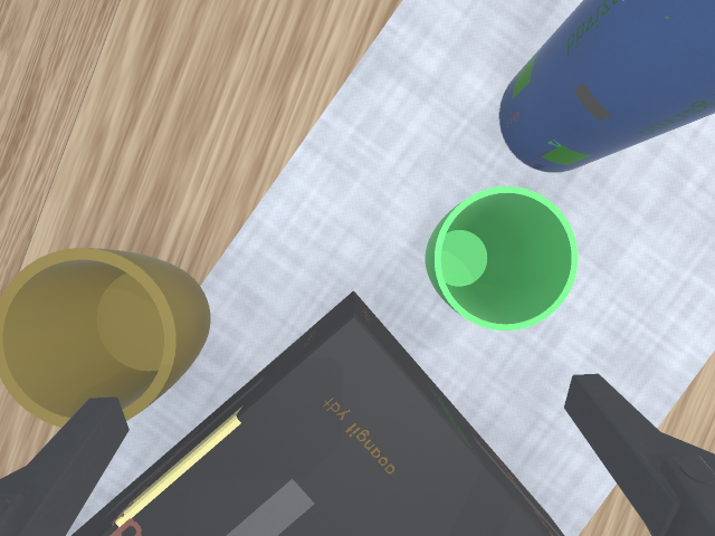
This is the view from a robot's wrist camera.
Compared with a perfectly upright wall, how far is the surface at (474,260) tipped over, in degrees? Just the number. 90
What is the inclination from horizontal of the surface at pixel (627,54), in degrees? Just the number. 90
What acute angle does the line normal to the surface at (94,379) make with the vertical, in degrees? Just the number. 83
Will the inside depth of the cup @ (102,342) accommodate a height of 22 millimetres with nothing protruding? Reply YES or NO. YES
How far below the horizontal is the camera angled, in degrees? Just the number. 88
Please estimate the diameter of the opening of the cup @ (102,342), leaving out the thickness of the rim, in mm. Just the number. 58
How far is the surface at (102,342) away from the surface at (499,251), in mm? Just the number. 190
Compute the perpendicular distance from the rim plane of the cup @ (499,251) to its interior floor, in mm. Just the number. 59
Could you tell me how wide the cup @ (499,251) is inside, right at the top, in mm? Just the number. 44
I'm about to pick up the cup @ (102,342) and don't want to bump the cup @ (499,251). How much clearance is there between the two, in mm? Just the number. 94
